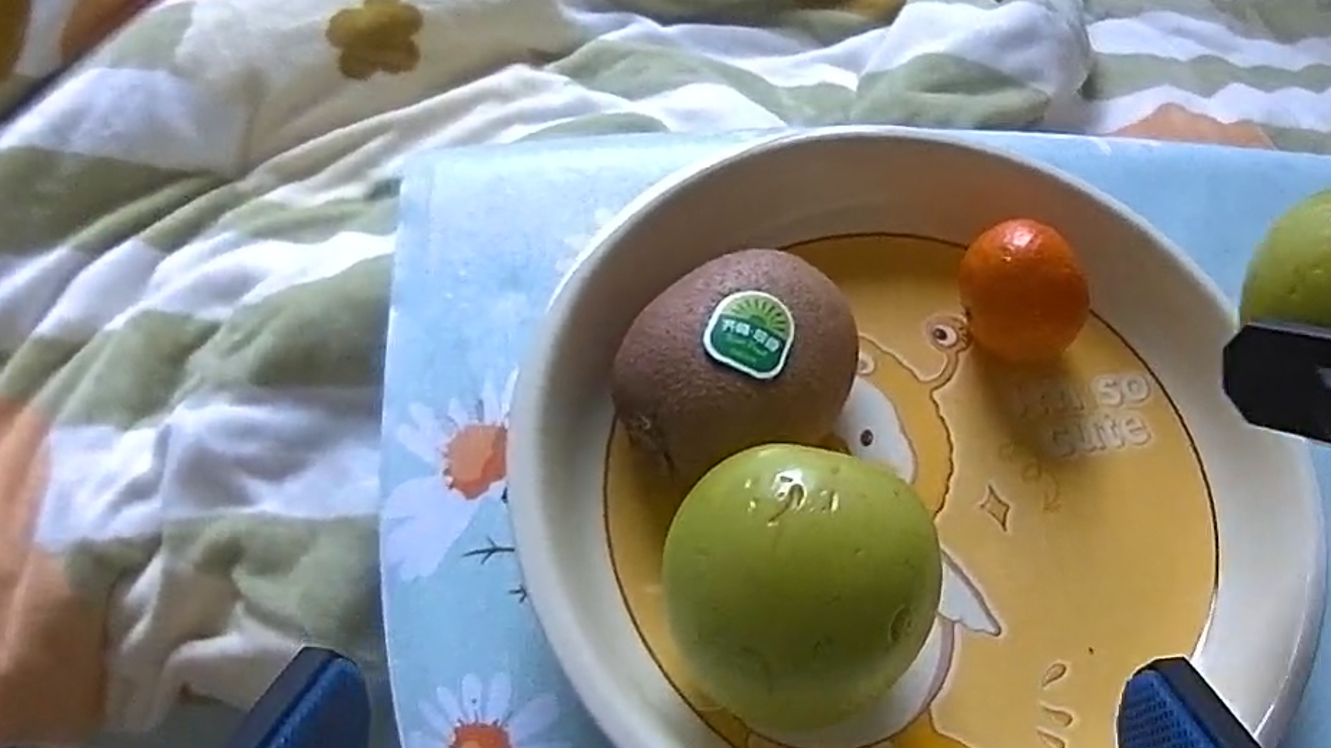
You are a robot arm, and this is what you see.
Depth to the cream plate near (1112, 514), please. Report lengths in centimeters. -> It's roughly 21.8 cm from the lens.
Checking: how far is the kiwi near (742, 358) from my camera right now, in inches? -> Depth: 7.3 in.
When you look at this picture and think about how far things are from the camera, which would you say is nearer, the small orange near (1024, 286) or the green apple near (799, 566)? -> The green apple is closest.
